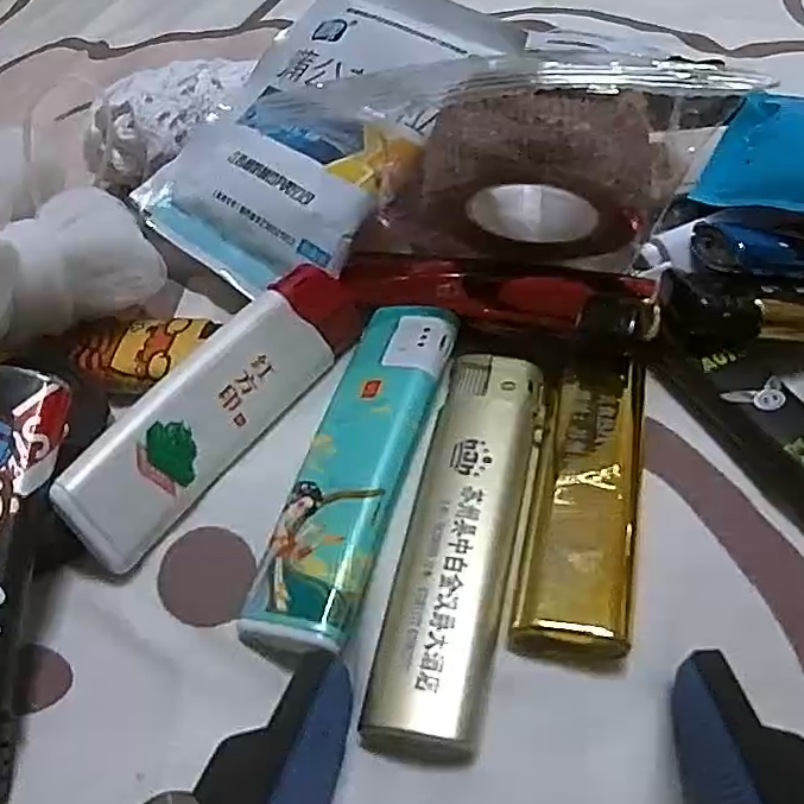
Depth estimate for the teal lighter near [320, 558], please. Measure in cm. 12.3 centimeters
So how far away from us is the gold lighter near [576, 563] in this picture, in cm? 12.6 centimeters
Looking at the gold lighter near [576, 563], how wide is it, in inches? 0.8 inches
